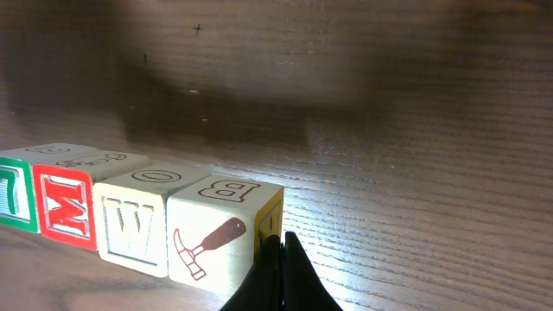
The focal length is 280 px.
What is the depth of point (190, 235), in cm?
8.5
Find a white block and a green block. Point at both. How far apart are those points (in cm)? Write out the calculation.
White block: pixel (131, 194), depth: about 9.0 cm
Green block: pixel (18, 203), depth: about 11.5 cm
Offset in the image plane: about 6.0 cm
Depth offset = 11.5 - 9.0 = 2.5 cm
Straight-line distance = sqrt(offset in the image plane^2 + depth offset^2) = sqrt(6.0^2 + 2.5^2) = 6.5 cm
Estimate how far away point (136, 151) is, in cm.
17.7
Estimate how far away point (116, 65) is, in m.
0.17
